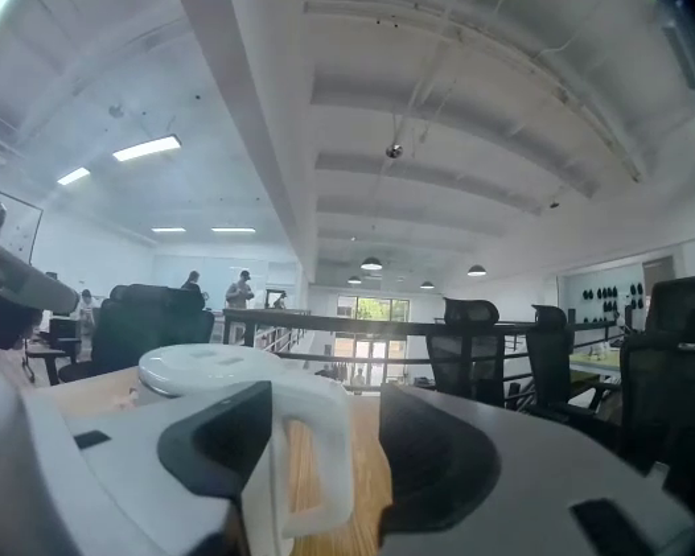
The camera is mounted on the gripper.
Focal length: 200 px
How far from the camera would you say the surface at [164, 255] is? 5.02m
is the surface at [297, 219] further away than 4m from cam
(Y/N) N
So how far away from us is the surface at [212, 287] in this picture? 5.20m
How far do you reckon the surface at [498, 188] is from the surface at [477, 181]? 0.59m
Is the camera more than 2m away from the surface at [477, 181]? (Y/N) Y
